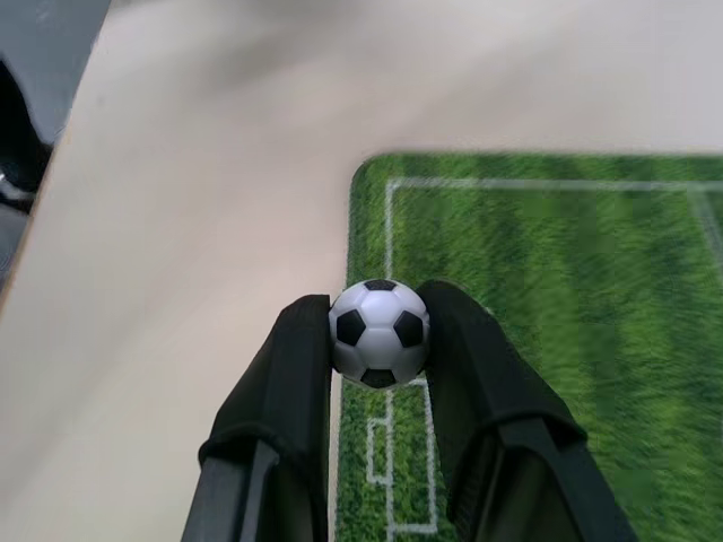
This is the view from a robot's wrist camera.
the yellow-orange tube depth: Yellow-orange tube not visible.
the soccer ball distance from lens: 82 mm.
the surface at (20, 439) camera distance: 125 mm.
